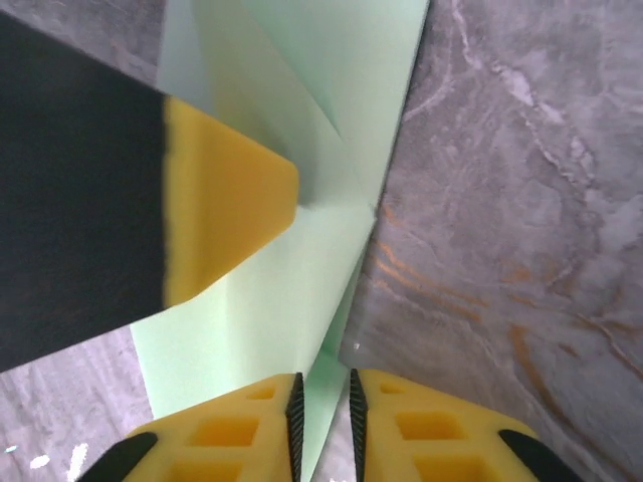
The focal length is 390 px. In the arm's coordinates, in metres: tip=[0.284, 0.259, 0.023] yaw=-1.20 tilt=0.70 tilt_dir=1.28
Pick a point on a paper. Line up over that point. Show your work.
Paper: pixel (306, 75)
Going straight down, the gripper lands at: (350, 375)
Offset right in the image ≈ -0.010 m
Offset up in the image ≈ 0.079 m
Image right, in the arm's axes = (cos(yaw), sin(yaw)) = (cos(-1.20), sin(-1.20)) = (0.362, -0.932)
Image up, in the arm's axes = (-sin(yaw), cos(yaw)) = (0.932, 0.362)
Move = offset right × image right + offset up × image up = -0.010 × (0.362, -0.932) + 0.079 × (0.932, 0.362) = (0.070, 0.038) m
Goal = tip + move = (0.284, 0.259) + (0.070, 0.038) = (0.354, 0.297) m
Length of the move = √(0.070² + 0.038²) = 0.080 m
Lined up already (within 0.02 m)? 0.080 ≥ 0.02, so no
